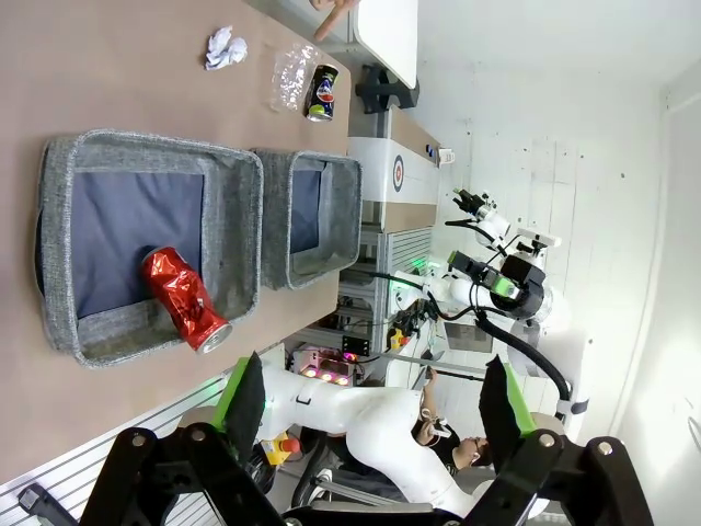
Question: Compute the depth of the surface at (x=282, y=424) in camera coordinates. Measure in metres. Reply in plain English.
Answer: From where the picture was taken, the surface at (x=282, y=424) is about 0.874 m away.

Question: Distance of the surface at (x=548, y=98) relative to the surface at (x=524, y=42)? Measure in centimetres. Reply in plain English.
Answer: The real-world distance between the surface at (x=524, y=42) and the surface at (x=548, y=98) is approximately 62.8 cm.

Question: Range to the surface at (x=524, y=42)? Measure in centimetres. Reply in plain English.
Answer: In this image, the depth of the surface at (x=524, y=42) is roughly 271.2 cm.

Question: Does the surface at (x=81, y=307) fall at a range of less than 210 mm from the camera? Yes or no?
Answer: no

